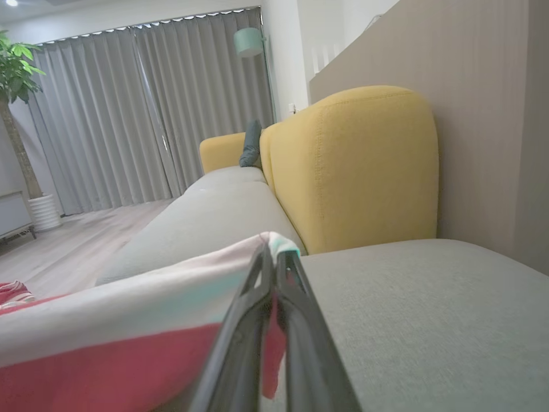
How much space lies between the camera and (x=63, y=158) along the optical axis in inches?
144.33

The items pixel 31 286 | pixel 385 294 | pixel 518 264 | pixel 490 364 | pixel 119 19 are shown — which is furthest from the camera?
pixel 119 19

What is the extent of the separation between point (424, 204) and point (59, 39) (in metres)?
4.417

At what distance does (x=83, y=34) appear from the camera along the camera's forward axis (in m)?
3.378

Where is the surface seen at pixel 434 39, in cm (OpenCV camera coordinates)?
(36.1, -37.4, 65.4)

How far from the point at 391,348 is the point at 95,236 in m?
2.786

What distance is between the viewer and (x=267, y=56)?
11.550 feet

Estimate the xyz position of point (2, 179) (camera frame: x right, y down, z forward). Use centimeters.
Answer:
(-281.7, -28.1, 283.4)

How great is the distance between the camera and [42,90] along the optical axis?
3463 mm

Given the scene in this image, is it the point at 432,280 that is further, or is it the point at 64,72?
the point at 64,72

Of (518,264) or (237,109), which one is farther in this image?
(237,109)

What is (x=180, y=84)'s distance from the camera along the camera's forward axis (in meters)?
3.675

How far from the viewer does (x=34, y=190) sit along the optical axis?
3103 mm

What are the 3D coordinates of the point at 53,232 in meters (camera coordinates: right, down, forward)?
(-2.365, 0.282, 2.937)

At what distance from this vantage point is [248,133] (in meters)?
2.636

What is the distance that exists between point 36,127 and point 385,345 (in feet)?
15.215

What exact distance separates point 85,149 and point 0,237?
5.428 ft

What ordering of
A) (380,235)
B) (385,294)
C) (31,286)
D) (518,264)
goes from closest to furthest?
1. (385,294)
2. (518,264)
3. (380,235)
4. (31,286)

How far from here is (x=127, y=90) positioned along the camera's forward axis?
360.1cm

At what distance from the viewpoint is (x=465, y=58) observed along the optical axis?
574 millimetres

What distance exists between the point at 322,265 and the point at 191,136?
368.8 centimetres

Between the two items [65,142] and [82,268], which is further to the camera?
[65,142]

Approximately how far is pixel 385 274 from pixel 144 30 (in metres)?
4.176
